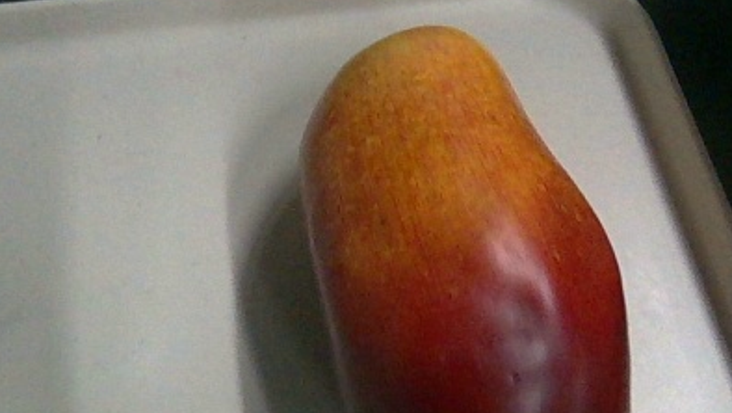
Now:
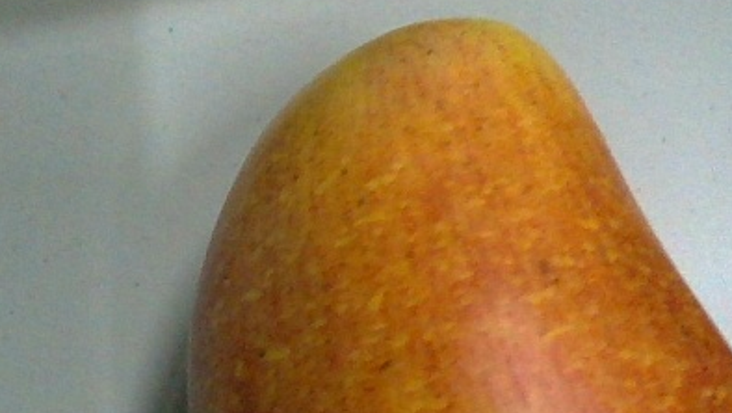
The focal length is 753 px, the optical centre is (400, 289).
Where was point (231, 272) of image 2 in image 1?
[321, 141]
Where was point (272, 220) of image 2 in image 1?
[342, 117]
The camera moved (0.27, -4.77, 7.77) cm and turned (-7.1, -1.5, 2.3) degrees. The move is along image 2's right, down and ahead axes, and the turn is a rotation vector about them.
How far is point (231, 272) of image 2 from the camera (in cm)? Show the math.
In image 1: (321, 141)
Lens distortion: small
Corrected for the turn = (321, 141) rotated by (7.1, 1.5, -2.3) degrees = (331, 45)
Disparity in y = 45 - 272 = -227 px
Pixels from centre = 45 - 289 = -244 px
Depth = (focal length × move down - pixels from centre × move ahead) / disparity = (753 × (-4.77) - (-244) × 7.77) / (-227) = (-3591.81 - (-1895.88)) / (-227) = -1695.93 / (-227) = 7.5 cm
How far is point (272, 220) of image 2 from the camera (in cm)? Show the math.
In image 1: (342, 117)
Lens distortion: small
Corrected for the turn = (342, 117) rotated by (7.1, 1.5, -2.3) degrees = (351, 18)
Disparity in y = 18 - 220 = -202 px
Pixels from centre = 18 - 289 = -271 px
Depth = (focal length × move down - pixels from centre × move ahead) / disparity = (753 × (-4.77) - (-271) × 7.77) / (-202) = (-3591.81 - (-2105.67)) / (-202) = -1486.14 / (-202) = 7.4 cm
